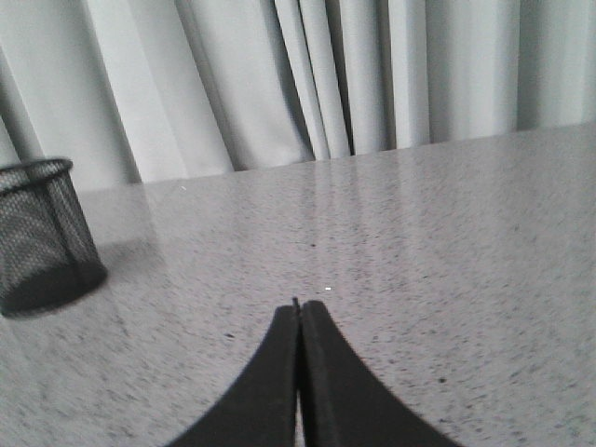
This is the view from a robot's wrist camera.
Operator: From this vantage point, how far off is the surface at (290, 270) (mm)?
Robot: The camera is 344 millimeters from the surface at (290, 270).
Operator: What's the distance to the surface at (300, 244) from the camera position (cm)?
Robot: It's 38.4 centimeters away.
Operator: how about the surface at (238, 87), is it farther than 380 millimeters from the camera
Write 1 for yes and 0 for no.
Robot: 1
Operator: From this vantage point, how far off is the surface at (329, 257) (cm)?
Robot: Somewhere near 35.5 centimeters.
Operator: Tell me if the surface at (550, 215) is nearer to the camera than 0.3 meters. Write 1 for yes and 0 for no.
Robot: 0
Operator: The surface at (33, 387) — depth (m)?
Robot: Close to 0.265 meters.
